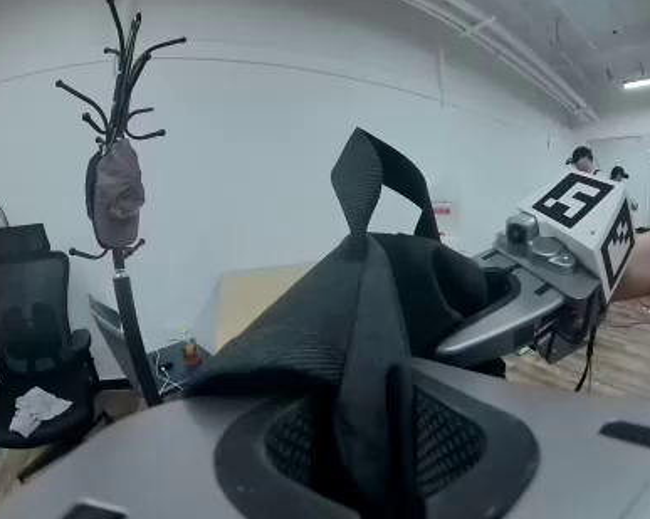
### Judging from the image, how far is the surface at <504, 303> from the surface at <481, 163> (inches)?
109 inches or so.

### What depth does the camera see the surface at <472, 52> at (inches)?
Looks like 76 inches.

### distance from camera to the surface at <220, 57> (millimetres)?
I'd estimate 1320 millimetres.

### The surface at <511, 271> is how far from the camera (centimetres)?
Its depth is about 18 centimetres.

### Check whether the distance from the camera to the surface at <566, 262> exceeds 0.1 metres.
yes

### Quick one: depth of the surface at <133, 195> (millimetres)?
That's 552 millimetres.

